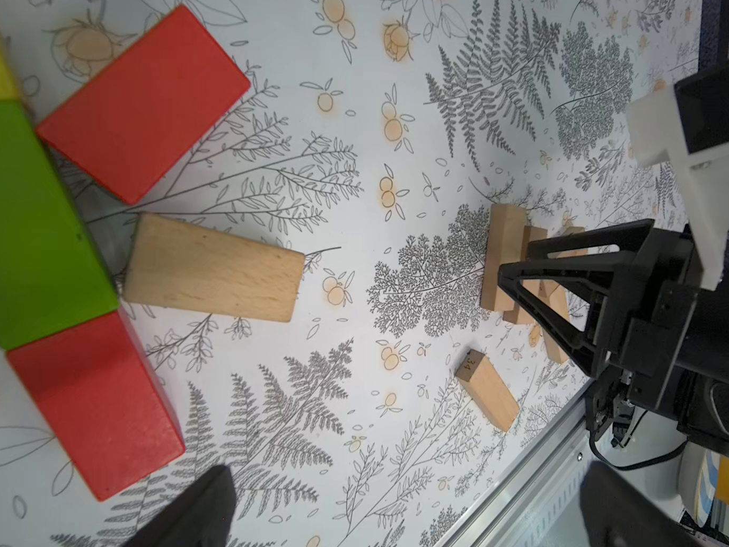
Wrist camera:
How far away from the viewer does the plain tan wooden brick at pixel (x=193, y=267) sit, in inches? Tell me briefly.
5.1 in or so.
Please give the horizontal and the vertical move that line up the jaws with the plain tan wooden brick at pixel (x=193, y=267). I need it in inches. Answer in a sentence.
Move 3.0 in to the left and 1.3 in up to align with the plain tan wooden brick at pixel (x=193, y=267).
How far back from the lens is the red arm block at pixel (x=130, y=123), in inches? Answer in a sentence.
The red arm block at pixel (x=130, y=123) sits about 4.4 in away.
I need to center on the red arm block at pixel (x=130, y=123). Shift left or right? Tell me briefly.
Confirmed: left.
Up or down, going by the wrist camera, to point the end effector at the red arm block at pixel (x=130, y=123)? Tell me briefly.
Move up in the image.
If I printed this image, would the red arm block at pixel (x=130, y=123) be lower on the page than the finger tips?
No.
